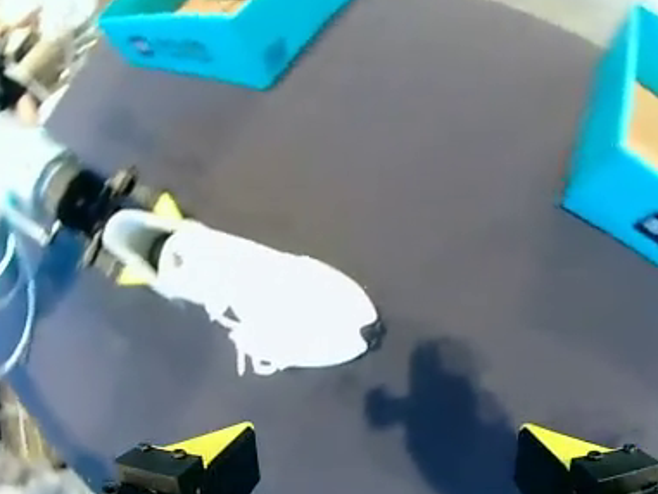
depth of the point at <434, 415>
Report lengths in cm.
around 32.6 cm

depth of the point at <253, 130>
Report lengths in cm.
around 46.0 cm

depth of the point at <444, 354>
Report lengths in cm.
around 34.1 cm

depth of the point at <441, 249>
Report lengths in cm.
around 37.0 cm

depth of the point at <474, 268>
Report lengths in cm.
around 35.8 cm

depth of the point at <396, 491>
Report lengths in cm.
around 31.1 cm

